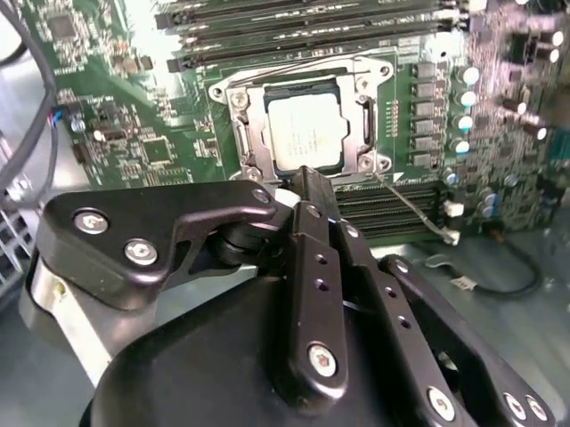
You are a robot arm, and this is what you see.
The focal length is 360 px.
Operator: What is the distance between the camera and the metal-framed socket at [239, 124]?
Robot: The depth of the metal-framed socket at [239, 124] is 204 mm.
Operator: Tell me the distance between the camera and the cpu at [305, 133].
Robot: The camera depth at the cpu at [305, 133] is 204 mm.
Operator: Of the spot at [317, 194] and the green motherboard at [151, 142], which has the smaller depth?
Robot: Depth-wise, of the spot at [317, 194] and the green motherboard at [151, 142], the nearer is the spot at [317, 194].
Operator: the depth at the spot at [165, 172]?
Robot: Measured from the camera, the spot at [165, 172] is 226 mm away.
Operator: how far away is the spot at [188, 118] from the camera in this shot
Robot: In camera coordinates, the spot at [188, 118] has a depth of 208 mm.
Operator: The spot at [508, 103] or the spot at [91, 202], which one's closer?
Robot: Of the spot at [91, 202] and the spot at [508, 103], the shallower in depth is the spot at [91, 202].
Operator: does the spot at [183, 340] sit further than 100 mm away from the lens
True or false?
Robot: False.
